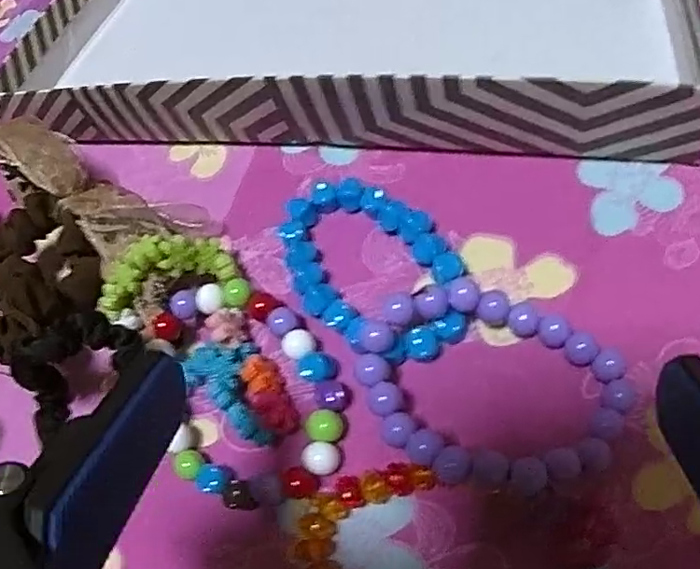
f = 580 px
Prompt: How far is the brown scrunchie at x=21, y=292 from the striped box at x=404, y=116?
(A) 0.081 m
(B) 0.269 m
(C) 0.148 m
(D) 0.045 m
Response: C

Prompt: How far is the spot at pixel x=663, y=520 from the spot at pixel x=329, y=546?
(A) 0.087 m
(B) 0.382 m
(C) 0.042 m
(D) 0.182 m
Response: A

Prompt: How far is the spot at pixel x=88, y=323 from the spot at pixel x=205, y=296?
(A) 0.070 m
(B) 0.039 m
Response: B

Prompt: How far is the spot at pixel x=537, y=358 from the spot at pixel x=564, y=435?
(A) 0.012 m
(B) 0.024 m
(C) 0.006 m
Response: B

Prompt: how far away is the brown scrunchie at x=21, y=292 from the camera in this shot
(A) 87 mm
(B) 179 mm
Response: B

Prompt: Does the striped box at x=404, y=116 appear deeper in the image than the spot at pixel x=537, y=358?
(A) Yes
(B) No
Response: A

